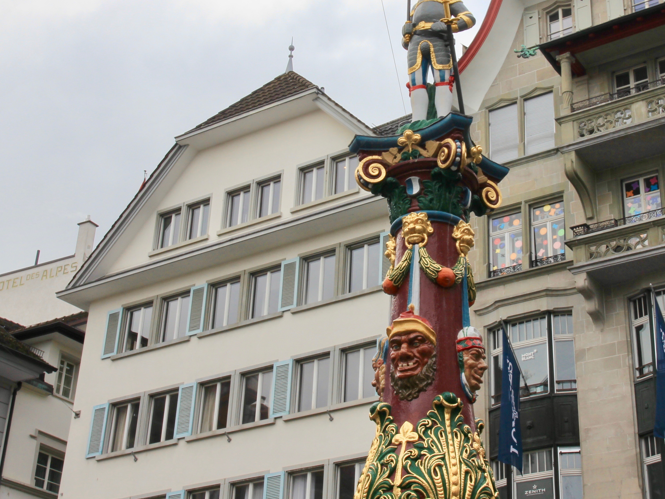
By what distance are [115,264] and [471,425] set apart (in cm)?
2396

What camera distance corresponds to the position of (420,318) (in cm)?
1189

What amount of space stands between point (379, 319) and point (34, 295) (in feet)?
76.6

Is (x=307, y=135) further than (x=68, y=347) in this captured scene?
No

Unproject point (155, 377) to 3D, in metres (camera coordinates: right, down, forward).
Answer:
(-4.73, 3.43, 31.24)

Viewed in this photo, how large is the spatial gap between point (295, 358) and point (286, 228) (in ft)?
11.8

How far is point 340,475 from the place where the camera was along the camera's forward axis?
85.3ft

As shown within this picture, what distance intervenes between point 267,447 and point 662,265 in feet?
34.0

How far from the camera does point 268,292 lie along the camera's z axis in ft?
99.3

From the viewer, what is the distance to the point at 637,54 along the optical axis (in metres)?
26.8

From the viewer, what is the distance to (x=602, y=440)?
22856 mm

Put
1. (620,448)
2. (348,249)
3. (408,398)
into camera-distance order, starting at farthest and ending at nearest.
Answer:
(348,249) → (620,448) → (408,398)

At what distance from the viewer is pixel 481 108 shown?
1139 inches

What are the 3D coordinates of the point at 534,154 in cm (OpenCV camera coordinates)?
(491, -230, 2730)

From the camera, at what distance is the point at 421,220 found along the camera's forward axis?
1264 centimetres

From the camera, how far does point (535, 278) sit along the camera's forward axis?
25487 millimetres

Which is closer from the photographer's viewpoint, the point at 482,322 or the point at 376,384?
the point at 376,384

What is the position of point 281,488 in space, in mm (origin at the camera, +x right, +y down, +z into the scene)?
(-1158, 5501, 26652)

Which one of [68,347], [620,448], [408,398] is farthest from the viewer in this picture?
[68,347]

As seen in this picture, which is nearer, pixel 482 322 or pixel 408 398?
pixel 408 398

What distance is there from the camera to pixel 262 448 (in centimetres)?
2775

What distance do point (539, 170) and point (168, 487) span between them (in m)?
12.1

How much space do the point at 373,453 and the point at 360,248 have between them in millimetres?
17625
